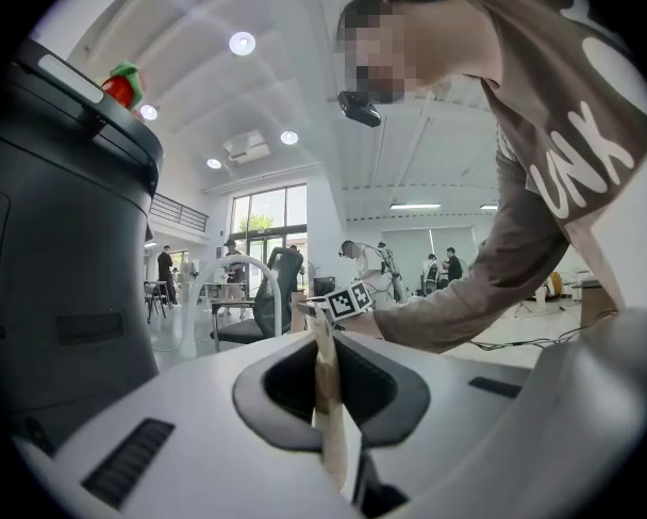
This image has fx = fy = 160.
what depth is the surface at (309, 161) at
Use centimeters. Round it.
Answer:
511 centimeters
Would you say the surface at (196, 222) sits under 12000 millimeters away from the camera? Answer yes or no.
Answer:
yes
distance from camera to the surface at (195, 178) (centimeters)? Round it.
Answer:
500 centimeters
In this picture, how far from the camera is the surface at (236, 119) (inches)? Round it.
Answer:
148 inches
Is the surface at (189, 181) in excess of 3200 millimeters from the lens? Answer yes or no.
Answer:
yes
